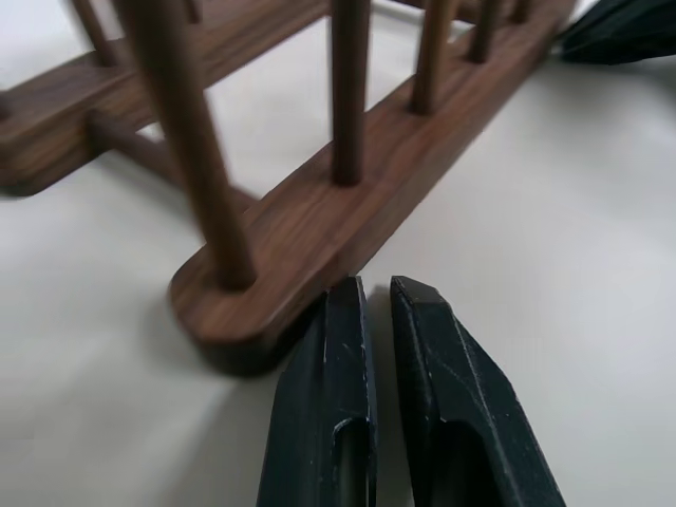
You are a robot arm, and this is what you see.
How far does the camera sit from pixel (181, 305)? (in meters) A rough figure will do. ~0.08 meters.
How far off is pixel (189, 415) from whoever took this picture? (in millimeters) ~85 millimeters.
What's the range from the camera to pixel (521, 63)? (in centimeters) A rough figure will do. ~15 centimeters.
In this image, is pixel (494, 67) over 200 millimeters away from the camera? No.
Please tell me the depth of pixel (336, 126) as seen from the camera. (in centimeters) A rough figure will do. ~9 centimeters.
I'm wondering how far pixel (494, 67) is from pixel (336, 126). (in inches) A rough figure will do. ~3 inches.
